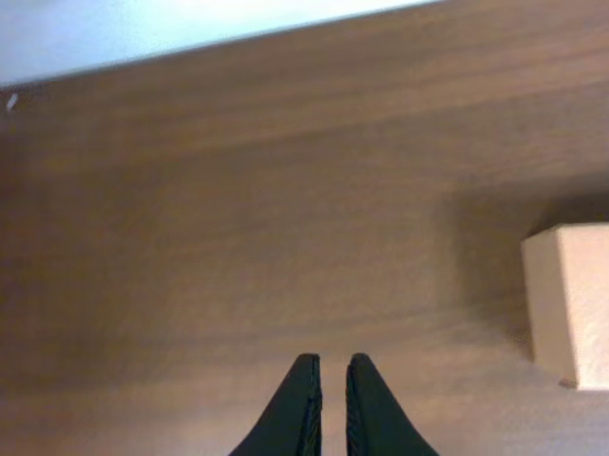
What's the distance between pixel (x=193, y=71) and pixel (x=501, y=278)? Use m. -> 0.470 m or so.
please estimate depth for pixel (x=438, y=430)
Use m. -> Its depth is about 0.420 m.
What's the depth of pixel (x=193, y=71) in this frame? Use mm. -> 567 mm.
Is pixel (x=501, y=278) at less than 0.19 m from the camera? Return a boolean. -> False
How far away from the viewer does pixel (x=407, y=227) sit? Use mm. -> Roughly 467 mm.
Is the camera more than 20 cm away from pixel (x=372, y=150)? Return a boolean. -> True
